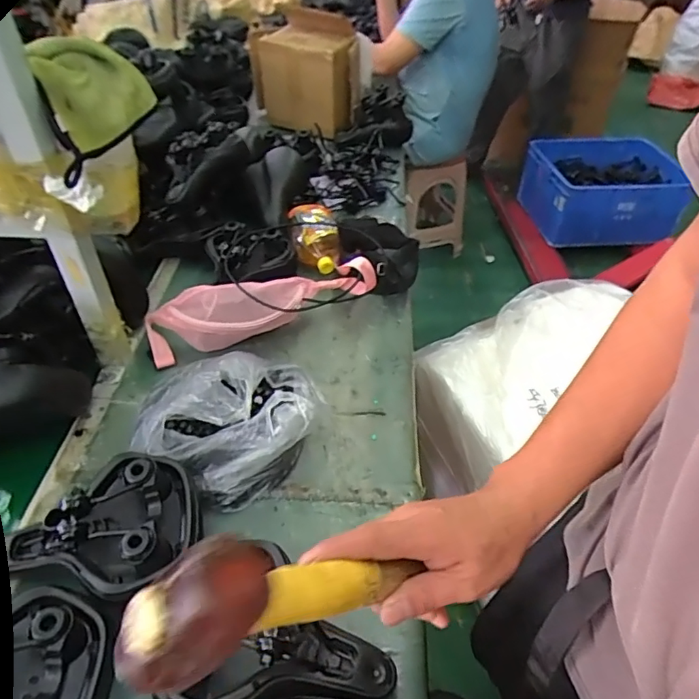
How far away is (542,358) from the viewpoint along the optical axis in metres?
1.126

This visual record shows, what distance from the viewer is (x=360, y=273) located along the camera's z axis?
977 millimetres

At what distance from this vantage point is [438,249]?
90.02 inches

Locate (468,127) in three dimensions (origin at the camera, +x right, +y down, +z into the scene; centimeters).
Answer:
(46.2, -86.3, 205.3)

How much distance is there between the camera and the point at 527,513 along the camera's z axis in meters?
0.396

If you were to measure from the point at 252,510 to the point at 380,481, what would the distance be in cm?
18.4

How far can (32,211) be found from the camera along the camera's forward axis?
2.330 feet

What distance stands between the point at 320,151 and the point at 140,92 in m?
0.809

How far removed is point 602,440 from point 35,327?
0.806 meters

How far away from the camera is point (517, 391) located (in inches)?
42.78

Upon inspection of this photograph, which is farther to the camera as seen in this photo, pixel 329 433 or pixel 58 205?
pixel 329 433

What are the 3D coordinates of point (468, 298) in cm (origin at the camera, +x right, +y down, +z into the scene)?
(47.4, -20.2, 210.8)

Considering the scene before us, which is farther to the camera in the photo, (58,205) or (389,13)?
(389,13)

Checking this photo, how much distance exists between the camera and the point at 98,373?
3.000 ft

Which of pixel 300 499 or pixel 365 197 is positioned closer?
pixel 300 499

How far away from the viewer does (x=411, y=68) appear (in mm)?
1818

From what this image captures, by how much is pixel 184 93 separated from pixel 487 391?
1.228 metres

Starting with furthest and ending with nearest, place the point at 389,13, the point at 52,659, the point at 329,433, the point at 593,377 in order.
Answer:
the point at 389,13 > the point at 329,433 > the point at 52,659 > the point at 593,377

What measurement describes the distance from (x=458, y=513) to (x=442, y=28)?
1830 millimetres

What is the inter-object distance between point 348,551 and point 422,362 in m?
0.859

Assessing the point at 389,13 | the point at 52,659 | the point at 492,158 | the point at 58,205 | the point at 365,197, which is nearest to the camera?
the point at 52,659

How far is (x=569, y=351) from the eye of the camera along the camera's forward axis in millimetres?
1124

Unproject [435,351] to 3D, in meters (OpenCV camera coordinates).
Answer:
(0.194, 0.004, 1.191)
